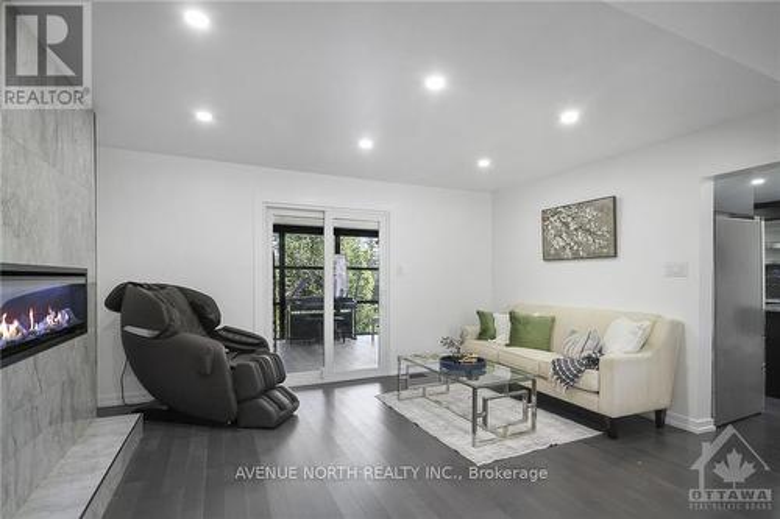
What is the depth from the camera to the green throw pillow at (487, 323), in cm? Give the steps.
Edge pixels: (484, 310), (486, 340)
Real span across the line of sight ≈ 37.1 cm
Apparent span = sqrt((486 - 484)^2 + (340 - 310)^2) = 30 px
Focal length ≈ 380 px
Depth = focal length * real span / apparent span = 380 * 37.1 / 30 = 469.9 cm
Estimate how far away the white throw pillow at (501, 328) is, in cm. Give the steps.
Edge pixels: (502, 312), (503, 345)
Real span across the line of sight ≈ 38.9 cm
Apparent span = sqrt((503 - 502)^2 + (345 - 312)^2) = 33 px
Depth = focal length * real span / apparent span = 380 * 38.9 / 33 = 447.9 cm
